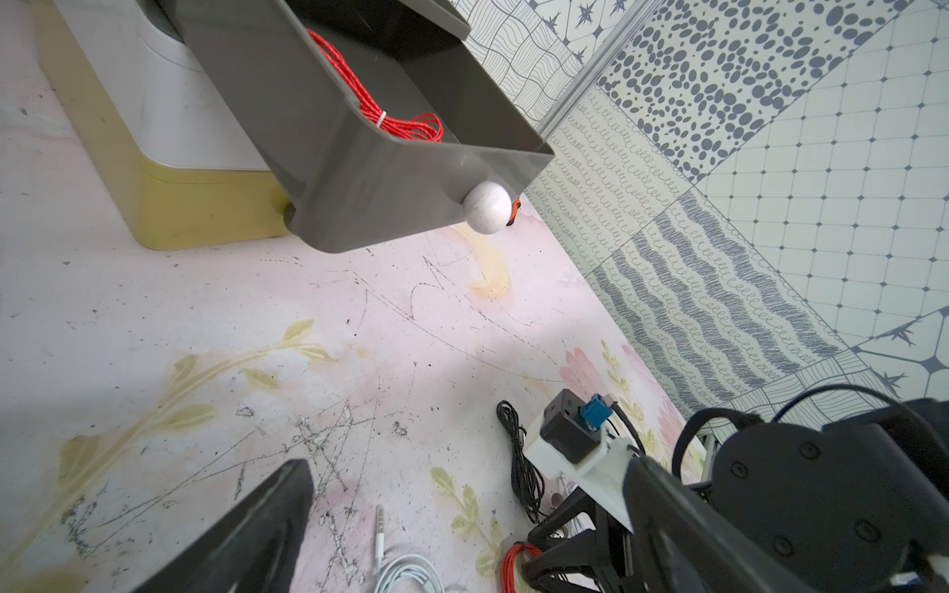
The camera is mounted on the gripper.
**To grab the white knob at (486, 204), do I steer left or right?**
right

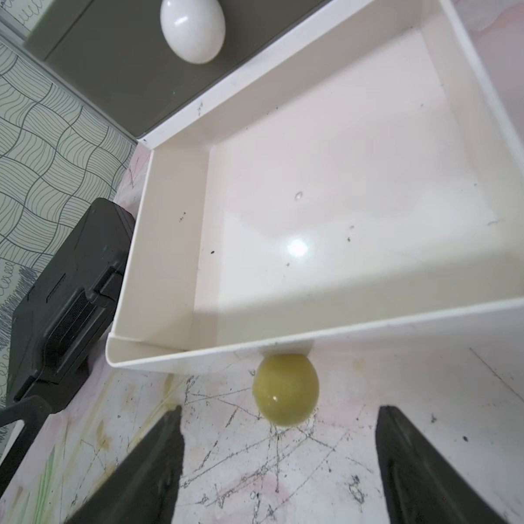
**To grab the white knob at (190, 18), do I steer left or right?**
left

